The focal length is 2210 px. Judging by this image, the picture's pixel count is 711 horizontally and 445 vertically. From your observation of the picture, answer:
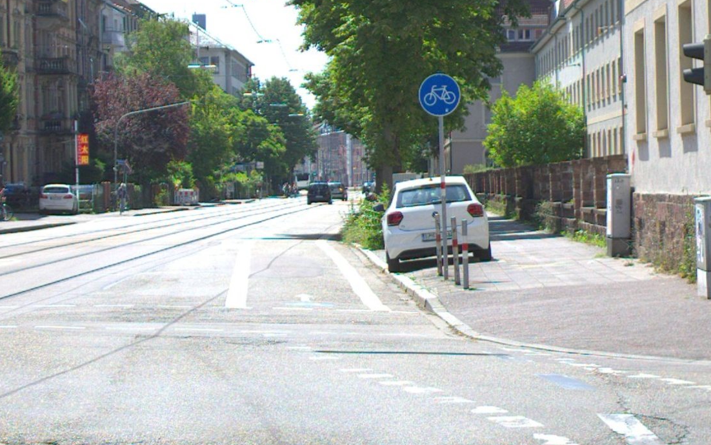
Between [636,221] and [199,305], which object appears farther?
[636,221]

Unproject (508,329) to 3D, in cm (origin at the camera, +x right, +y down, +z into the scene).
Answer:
(159, 111, 2311)

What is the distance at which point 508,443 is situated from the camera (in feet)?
41.9

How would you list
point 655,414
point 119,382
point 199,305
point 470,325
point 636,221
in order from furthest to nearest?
point 636,221 > point 199,305 > point 470,325 > point 119,382 > point 655,414

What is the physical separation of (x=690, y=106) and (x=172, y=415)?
16648mm

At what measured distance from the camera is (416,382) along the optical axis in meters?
16.4

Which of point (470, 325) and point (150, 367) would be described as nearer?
point (150, 367)

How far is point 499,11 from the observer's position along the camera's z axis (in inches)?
2088

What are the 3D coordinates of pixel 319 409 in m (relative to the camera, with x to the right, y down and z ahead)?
(-0.24, 1.22, 14.54)

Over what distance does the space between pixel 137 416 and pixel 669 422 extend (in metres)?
3.37

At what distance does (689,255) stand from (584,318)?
5984mm

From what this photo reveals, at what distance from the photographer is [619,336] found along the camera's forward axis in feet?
70.0

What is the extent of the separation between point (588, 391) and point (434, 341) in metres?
5.93

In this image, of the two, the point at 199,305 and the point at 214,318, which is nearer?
the point at 214,318

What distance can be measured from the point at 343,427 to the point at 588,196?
3622cm

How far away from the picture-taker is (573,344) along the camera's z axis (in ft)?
68.6

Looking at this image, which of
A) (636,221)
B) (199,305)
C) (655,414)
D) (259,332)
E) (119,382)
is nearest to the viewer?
(655,414)

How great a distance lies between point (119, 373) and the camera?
56.9 ft

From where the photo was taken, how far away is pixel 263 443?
1257 centimetres

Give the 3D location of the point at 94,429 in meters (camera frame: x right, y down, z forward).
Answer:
(-1.56, 1.23, 13.27)

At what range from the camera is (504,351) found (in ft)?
66.2

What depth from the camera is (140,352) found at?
19411 millimetres

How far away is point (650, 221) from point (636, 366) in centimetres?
1610
